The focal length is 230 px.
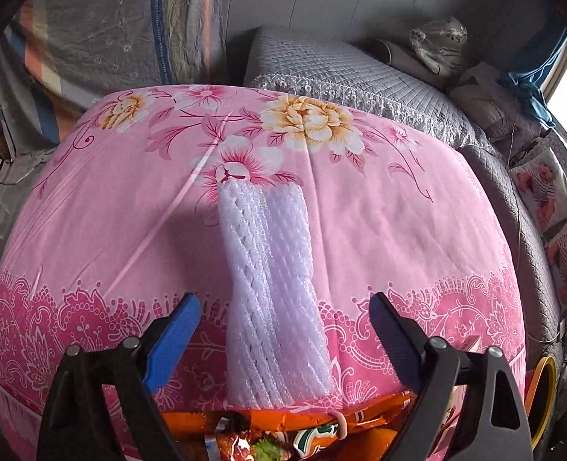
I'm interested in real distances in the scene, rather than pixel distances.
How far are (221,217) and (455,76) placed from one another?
195.7cm

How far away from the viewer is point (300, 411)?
0.120 m

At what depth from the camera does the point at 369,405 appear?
0.106 m

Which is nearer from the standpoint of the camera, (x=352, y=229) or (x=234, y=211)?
(x=234, y=211)

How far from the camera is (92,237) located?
0.480ft

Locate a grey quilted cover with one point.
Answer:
(335, 75)

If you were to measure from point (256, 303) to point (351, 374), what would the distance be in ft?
0.295

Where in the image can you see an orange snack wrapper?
(286,434)

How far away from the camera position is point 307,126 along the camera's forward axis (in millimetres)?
255

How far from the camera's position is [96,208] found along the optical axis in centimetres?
15.9

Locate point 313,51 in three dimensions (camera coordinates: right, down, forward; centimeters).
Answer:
(13.5, -83.1, 82.8)

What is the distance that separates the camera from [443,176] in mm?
270

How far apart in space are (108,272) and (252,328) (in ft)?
0.393

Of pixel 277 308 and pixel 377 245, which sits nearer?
pixel 277 308

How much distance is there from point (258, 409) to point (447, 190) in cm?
32.5

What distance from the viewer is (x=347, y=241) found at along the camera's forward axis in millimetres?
192

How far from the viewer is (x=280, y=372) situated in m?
0.111

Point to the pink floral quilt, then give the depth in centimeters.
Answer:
(399, 220), 21.7 centimeters

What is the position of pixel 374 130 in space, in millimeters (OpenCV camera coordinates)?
(128, -141, 285)

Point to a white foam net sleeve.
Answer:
(271, 287)

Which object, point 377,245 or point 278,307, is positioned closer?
point 278,307
